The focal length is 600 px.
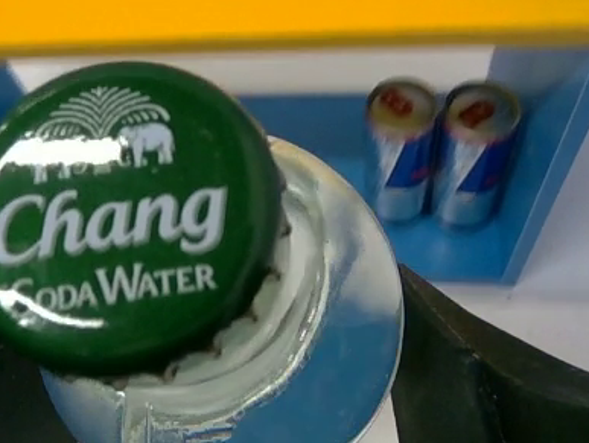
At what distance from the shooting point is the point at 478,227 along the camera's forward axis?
1.653 ft

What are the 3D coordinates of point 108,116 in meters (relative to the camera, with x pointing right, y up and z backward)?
(-0.022, 0.013, -0.070)

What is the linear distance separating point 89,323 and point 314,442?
4.2 centimetres

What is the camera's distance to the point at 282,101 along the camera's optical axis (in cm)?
61.8

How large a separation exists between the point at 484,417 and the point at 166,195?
49mm

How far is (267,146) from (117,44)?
0.855 ft

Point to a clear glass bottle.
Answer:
[128,218]

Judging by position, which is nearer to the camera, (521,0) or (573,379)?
(573,379)

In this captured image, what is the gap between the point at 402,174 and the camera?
451 millimetres

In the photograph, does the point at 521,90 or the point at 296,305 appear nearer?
the point at 296,305

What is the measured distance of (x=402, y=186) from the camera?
46.5cm

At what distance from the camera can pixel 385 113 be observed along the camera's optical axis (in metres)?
0.421

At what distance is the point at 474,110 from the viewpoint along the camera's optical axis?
0.415 meters

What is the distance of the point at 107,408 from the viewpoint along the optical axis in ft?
0.279

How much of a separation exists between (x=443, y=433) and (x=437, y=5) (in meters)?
0.236

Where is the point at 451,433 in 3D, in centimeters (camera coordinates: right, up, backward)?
(2.4, -3.2, -9.3)

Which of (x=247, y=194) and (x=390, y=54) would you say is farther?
(x=390, y=54)

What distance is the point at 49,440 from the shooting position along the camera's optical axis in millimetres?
112
